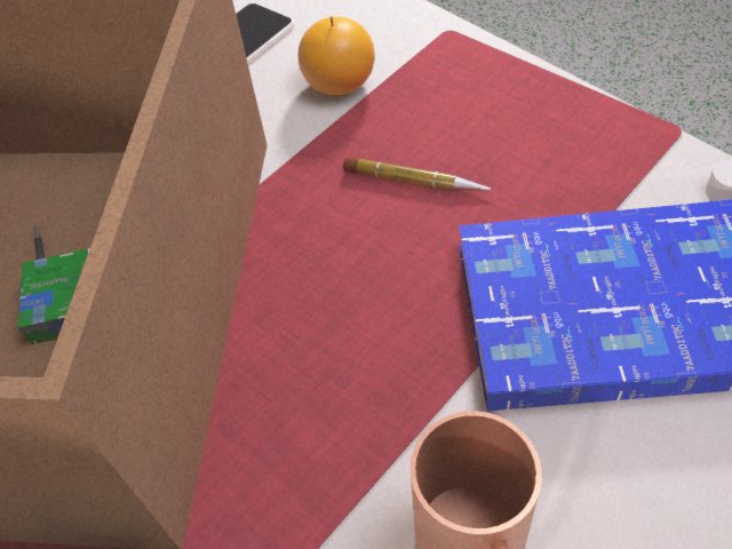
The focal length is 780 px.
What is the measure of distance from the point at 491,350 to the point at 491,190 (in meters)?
0.189

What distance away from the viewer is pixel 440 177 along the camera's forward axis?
2.334 feet

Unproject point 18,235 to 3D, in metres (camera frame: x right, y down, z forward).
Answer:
(-0.325, -0.037, 0.724)

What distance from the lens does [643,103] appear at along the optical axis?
79.35 inches

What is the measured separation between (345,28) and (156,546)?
503 mm

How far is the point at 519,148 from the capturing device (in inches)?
29.34

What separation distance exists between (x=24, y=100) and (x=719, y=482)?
2.200 feet

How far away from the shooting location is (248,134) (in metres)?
0.702

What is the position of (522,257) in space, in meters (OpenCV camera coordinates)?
(0.125, -0.013, 0.633)

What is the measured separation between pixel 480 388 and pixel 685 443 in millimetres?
147

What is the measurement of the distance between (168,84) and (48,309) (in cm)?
24.1

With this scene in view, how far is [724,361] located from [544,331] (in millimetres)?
125

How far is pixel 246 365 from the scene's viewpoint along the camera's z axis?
623 millimetres

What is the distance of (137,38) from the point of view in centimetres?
66.8

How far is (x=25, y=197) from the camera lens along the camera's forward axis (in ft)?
2.472

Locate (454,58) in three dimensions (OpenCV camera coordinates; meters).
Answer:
(0.094, -0.228, 0.833)

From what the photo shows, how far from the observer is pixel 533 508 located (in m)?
0.433

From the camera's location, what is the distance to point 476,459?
1.672ft
